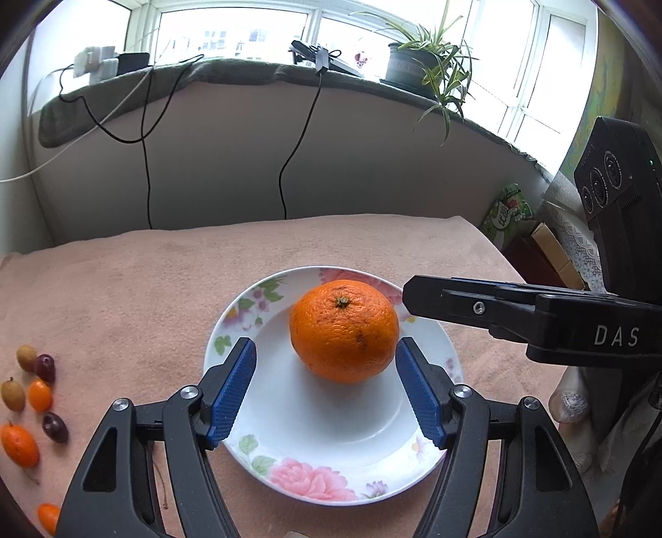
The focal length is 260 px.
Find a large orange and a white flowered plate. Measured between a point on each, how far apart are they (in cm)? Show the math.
Large orange: at (344, 330), depth: about 14.1 cm
White flowered plate: at (331, 451), depth: about 12.9 cm
Gap across the image: about 7.8 cm
Depth gap = 14.1 - 12.9 = 1.2 cm
Straight-line distance = sqrt(gap across the image^2 + depth gap^2) = sqrt(7.8^2 + 1.2^2) = 7.9 cm
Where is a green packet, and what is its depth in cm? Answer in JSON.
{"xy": [509, 211], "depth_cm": 63.2}
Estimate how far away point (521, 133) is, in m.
1.304
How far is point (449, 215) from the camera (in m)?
0.643
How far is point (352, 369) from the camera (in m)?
0.140
